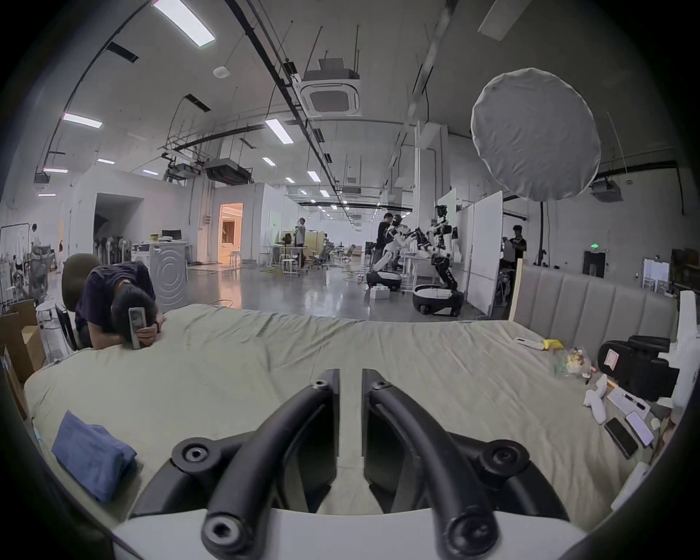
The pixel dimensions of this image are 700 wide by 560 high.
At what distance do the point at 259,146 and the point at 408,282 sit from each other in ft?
21.88

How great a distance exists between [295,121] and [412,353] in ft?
16.67

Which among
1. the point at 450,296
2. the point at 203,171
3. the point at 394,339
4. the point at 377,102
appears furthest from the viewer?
the point at 203,171

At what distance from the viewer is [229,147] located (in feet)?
17.37

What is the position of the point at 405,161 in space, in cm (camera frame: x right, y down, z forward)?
(193.0, -414.2, 626.7)

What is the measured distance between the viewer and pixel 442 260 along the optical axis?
8.533 feet

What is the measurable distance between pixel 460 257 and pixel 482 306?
3.741ft

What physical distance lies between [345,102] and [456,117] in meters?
3.81

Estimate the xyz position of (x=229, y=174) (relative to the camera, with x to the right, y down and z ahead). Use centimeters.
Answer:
(-396.8, -352.0, 553.9)

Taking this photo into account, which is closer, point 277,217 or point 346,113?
point 346,113

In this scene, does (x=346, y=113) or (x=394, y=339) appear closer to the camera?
(x=394, y=339)

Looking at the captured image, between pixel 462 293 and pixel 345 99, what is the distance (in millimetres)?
3492

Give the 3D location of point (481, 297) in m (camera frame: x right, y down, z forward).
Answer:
(1.994, 0.253, 2.742)

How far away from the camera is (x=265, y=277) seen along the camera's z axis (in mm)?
4853

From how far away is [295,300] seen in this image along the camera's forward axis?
327.5 centimetres

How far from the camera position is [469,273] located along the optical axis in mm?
3266

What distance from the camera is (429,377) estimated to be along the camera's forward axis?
545mm

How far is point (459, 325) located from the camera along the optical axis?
0.97 m

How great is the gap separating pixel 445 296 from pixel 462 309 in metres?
0.65

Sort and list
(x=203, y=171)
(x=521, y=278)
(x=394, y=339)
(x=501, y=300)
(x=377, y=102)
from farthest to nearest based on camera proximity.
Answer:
1. (x=203, y=171)
2. (x=377, y=102)
3. (x=501, y=300)
4. (x=521, y=278)
5. (x=394, y=339)

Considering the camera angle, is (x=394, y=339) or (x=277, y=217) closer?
(x=394, y=339)

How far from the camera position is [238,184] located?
249.33 inches

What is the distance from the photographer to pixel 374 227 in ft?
23.18
